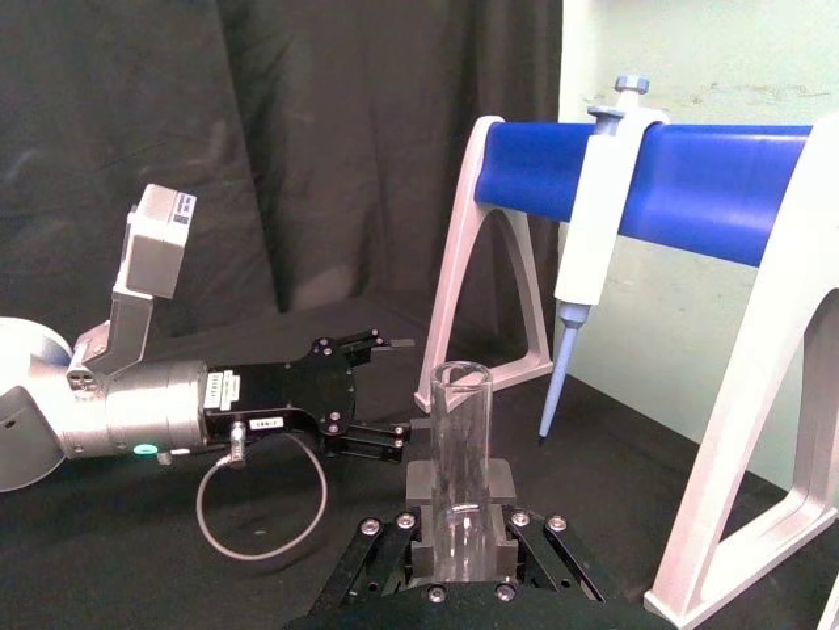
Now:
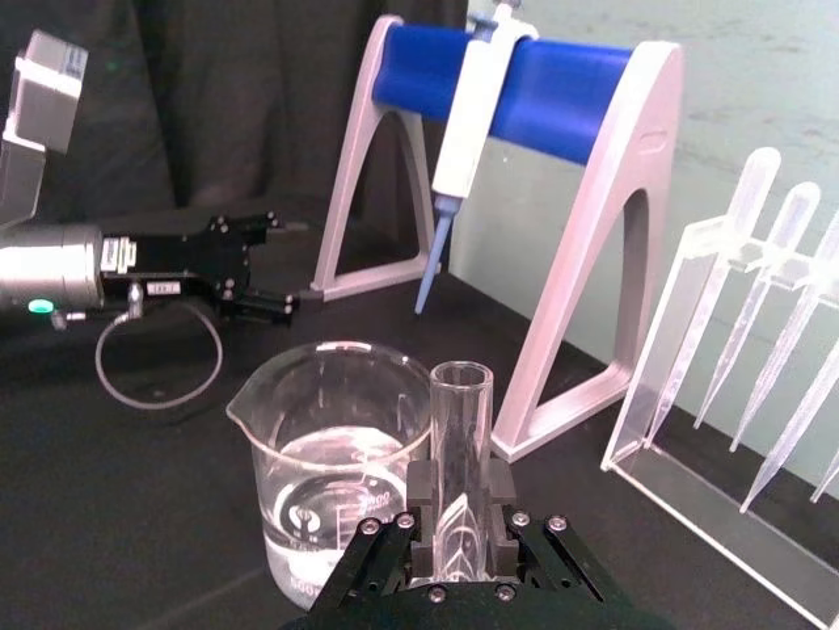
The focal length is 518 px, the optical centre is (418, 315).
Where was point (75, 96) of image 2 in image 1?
[181, 243]
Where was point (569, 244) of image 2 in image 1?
[744, 364]
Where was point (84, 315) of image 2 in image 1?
[188, 450]
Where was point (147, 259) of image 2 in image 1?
[250, 391]
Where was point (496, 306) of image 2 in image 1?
[624, 411]
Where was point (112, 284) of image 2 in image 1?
[214, 421]
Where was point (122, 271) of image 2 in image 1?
[225, 407]
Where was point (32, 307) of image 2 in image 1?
[137, 450]
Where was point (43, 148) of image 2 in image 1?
[151, 297]
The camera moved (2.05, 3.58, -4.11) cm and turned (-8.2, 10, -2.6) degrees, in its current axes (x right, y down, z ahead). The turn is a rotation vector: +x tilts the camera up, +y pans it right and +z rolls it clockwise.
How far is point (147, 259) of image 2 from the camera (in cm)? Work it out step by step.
Match in image 1: (250, 391)
Lens distortion: small
With the camera's turn undone = (250, 391) rotated by (8.2, -10, 2.6) degrees = (143, 309)
Parallax in y = 309 - 259 = 50 px
Pixels from centre = 309 - 315 = -6 px
Depth = (focal length * move down - pixels from centre * move ahead) / parallax = (518 * 3.58 - (-6) * (-4.11)) / 50 = (1854.44 - 24.66) / 50 = 1829.78 / 50 = 36.6 cm
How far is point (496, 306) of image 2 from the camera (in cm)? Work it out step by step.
Match in image 1: (624, 411)
Lens distortion: small
With the camera's turn undone = (624, 411) rotated by (8.2, -10, 2.6) degrees = (520, 339)
Parallax in y = 339 - 306 = 33 px
Pixels from centre = 339 - 315 = 24 px
Depth = (focal length * move down - pixels from centre * move ahead) / parallax = (518 * 3.58 - 24 * (-4.11)) / 33 = (1854.44 - (-98.64)) / 33 = 1953.08 / 33 = 59.2 cm
